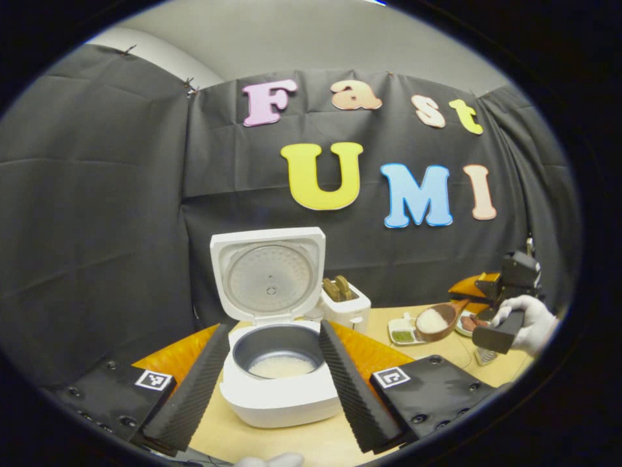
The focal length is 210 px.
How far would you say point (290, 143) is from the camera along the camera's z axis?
35.57 inches

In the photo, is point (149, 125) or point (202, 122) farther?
point (202, 122)

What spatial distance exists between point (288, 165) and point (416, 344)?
0.981 meters

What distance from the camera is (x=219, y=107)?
2.999ft

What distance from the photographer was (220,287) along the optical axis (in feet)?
1.460

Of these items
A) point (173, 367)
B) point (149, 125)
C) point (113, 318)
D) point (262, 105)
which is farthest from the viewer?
point (262, 105)

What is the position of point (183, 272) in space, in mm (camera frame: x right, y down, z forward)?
(-638, 229, 880)

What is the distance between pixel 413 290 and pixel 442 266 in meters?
0.206

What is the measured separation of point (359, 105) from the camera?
0.842 meters

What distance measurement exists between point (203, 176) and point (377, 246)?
94.6 centimetres

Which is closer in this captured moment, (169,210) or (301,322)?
(301,322)

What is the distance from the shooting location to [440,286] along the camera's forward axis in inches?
35.39

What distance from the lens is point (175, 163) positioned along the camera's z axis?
0.854m

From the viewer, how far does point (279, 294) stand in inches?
20.26

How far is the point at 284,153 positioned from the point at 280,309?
760 millimetres

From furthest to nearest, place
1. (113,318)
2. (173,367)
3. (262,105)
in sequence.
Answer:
(262,105)
(113,318)
(173,367)

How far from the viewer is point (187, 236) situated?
95.1 centimetres

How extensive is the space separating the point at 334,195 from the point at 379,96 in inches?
26.91

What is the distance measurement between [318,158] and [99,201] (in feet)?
3.104

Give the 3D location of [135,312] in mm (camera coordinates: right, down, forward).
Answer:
(-692, 373, 554)

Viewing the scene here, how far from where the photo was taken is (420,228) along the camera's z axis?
88.7 centimetres

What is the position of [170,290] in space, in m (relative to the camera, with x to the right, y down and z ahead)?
(-0.651, 0.313, 0.772)
